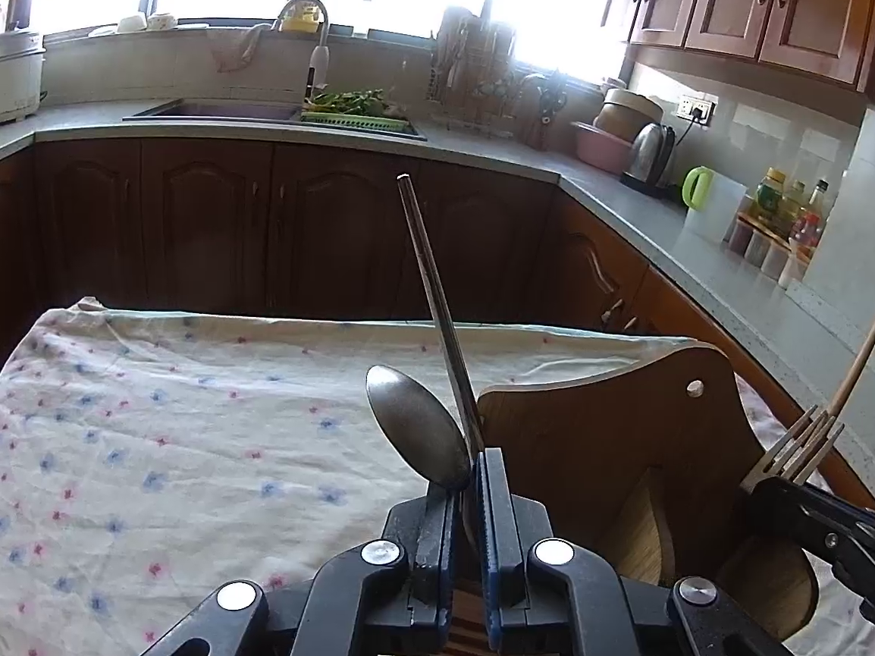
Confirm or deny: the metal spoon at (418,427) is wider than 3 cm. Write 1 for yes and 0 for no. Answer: 0
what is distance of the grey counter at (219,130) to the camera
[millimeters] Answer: roughly 893 mm
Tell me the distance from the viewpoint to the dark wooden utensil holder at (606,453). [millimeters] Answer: roughly 167 mm
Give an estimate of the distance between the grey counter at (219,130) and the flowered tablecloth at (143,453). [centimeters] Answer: roughly 92.0 cm
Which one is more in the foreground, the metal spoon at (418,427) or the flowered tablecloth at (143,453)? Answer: the metal spoon
